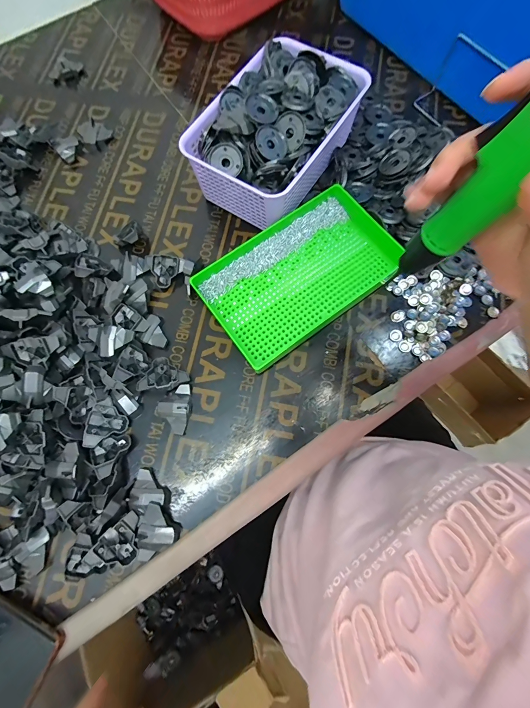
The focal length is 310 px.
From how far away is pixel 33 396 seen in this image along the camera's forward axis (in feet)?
1.15

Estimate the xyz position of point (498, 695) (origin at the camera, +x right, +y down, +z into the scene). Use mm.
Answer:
(114, 167, 151)

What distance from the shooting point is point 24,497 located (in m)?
0.35

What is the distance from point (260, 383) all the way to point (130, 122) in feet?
1.60

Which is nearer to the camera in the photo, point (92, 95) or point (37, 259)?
point (37, 259)

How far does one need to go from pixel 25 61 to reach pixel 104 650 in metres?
1.22

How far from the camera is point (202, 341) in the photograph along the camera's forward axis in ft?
1.35

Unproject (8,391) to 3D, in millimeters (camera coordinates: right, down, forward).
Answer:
(-291, 42, 350)

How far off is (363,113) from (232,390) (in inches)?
19.21

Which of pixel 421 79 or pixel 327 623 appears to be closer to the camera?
pixel 327 623

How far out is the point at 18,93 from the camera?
1.761 ft

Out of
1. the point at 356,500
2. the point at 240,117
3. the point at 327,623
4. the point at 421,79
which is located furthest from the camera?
the point at 421,79

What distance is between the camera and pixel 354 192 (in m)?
0.44

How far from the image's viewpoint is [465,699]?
0.512ft

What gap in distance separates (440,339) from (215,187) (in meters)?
0.36

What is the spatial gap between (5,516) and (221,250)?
0.42m

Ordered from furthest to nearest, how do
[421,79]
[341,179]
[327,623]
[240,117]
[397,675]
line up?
1. [421,79]
2. [341,179]
3. [240,117]
4. [327,623]
5. [397,675]

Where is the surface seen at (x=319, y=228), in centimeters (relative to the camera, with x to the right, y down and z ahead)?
(7.5, -17.5, 43.1)

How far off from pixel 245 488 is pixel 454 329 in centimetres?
32.9

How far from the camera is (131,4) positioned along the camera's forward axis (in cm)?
60.4

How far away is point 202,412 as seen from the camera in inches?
15.20

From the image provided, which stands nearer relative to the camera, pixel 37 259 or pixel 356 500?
pixel 356 500

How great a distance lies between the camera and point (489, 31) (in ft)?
1.30
